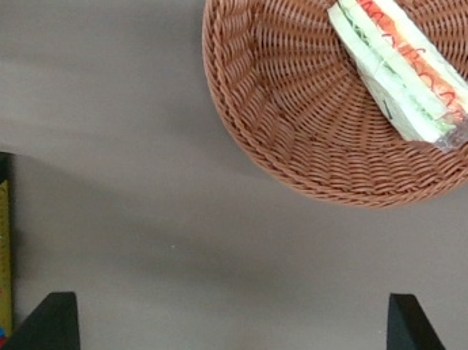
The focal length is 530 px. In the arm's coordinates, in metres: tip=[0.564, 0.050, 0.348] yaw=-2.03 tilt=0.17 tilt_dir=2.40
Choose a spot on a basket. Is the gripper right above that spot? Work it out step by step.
Basket: at (246, 71)
Going straight down, the gripper lands at: (277, 71)
Offset right in the image ≈ -0.027 m
Offset up in the image ≈ 0.003 m
Image right, in the arm's axes = (cos(yaw), sin(yaw)) = (cos(-2.03), sin(-2.03)) = (-0.443, -0.896)
Image up, in the arm's axes = (-sin(yaw), cos(yaw)) = (0.896, -0.443)
Move = offset right × image right + offset up × image up = -0.027 × (-0.443, -0.896) + 0.003 × (0.896, -0.443) = (0.015, 0.023) m
Target = tip + move = (0.564, 0.050) + (0.015, 0.023) = (0.579, 0.073) m
Distance to move = √(0.015² + 0.023²) = 0.027 m
Lined up (within 0.02 m)? 0.027 ≥ 0.02, so no
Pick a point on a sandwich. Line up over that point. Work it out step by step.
Sandwich: at (402, 64)
Going straight down, the gripper lands at: (277, 71)
Offset right in the image ≈ 0.098 m
Offset up in the image ≈ 0.021 m
Image right, in the arm's axes = (cos(yaw), sin(yaw)) = (cos(-2.03), sin(-2.03)) = (-0.443, -0.896)
Image up, in the arm's axes = (-sin(yaw), cos(yaw)) = (0.896, -0.443)
Move = offset right × image right + offset up × image up = 0.098 × (-0.443, -0.896) + 0.021 × (0.896, -0.443) = (-0.025, -0.097) m
Target = tip + move = (0.564, 0.050) + (-0.025, -0.097) = (0.539, -0.047) m
Distance to move = √((-0.025)² + (-0.097)²) = 0.100 m
Lined up before moving (within 0.02 m)? 0.100 ≥ 0.02, so no
